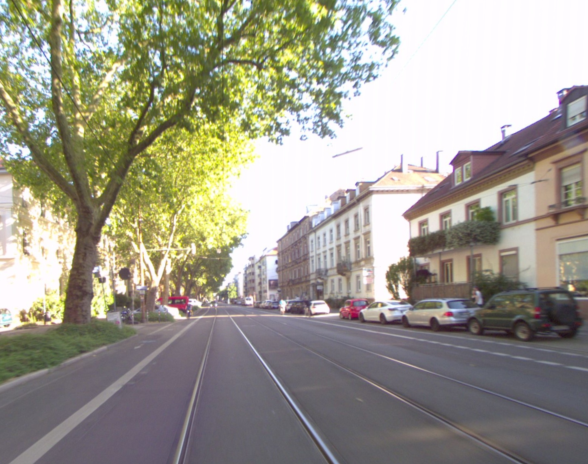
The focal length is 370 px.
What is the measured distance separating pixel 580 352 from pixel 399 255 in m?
27.8

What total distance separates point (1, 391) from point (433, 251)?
26.3 metres

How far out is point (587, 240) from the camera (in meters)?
19.5

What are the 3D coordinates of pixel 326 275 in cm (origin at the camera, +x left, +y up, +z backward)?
(-401, -623, -5374)

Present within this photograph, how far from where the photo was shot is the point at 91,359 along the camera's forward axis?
1005 centimetres

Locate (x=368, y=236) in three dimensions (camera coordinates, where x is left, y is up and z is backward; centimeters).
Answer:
(-706, -70, -4122)

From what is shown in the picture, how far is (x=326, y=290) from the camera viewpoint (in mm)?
55013

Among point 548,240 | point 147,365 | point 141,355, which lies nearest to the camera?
point 147,365

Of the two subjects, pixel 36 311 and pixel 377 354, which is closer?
pixel 377 354

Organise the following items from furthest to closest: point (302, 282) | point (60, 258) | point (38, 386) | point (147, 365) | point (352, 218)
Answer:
point (302, 282), point (352, 218), point (60, 258), point (147, 365), point (38, 386)

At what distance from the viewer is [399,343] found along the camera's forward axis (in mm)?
14120

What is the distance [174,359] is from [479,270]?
70.9 ft

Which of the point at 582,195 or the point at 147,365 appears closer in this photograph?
the point at 147,365

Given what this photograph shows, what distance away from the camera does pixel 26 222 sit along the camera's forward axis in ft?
92.5

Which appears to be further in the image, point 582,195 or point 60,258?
point 60,258

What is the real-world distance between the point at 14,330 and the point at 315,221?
4648 centimetres

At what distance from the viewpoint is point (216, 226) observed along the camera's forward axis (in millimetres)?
37884

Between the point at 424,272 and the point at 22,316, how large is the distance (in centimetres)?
3150

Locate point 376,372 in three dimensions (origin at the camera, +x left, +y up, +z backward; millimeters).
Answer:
(-1724, -3079, -8211)

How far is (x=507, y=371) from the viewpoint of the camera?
29.2ft

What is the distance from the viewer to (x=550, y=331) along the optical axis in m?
13.2

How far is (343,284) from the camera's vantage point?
158ft

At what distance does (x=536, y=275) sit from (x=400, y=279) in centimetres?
1037
